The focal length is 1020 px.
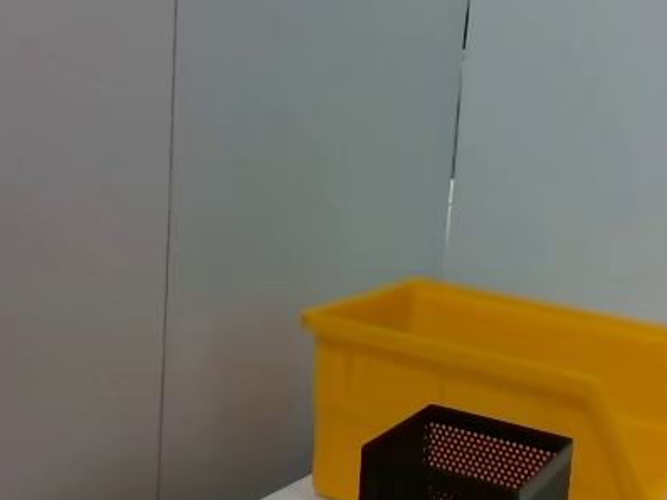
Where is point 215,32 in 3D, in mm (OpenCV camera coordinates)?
(-69, -128, 598)

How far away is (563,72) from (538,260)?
6.48 inches

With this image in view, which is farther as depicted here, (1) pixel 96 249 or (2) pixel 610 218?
(2) pixel 610 218

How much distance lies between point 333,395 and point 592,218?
370 mm

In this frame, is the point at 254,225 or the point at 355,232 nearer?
the point at 254,225

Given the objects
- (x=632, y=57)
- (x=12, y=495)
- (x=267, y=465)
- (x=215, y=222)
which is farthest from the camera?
(x=632, y=57)

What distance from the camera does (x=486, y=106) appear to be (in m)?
0.90

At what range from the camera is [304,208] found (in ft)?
2.33

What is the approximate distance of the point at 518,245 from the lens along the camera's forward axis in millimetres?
908

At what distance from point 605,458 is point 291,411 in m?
0.28

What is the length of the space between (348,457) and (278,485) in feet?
0.48

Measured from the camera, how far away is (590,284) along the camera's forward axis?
2.913 feet

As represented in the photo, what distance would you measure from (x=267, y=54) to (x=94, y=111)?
0.503 ft

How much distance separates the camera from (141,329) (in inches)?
23.02

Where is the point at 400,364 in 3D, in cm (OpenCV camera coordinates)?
(3.8, 6.4, 57.1)

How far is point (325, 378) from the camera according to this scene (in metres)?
0.60

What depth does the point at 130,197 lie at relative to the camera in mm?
559

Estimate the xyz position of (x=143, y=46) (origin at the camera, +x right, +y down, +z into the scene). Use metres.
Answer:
(-0.102, -0.110, 0.549)

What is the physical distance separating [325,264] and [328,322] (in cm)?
15.8

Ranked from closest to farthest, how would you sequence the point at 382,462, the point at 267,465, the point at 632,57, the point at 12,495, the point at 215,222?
1. the point at 382,462
2. the point at 12,495
3. the point at 215,222
4. the point at 267,465
5. the point at 632,57

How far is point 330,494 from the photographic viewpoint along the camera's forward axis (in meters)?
0.62

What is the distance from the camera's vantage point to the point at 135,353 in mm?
582

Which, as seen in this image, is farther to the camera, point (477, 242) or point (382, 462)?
point (477, 242)
